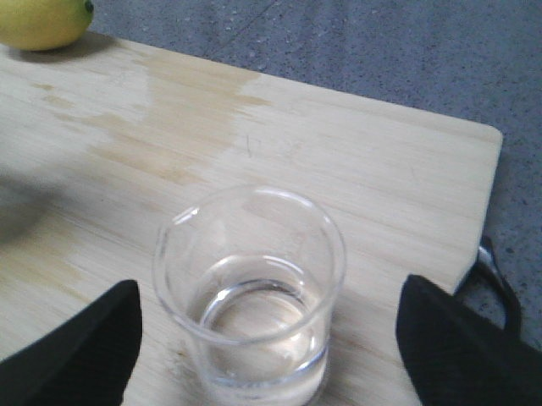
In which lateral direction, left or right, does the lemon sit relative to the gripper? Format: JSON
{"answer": "left"}
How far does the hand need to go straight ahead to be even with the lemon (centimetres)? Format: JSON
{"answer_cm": 20.8}
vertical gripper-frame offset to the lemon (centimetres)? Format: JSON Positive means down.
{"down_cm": -7.9}
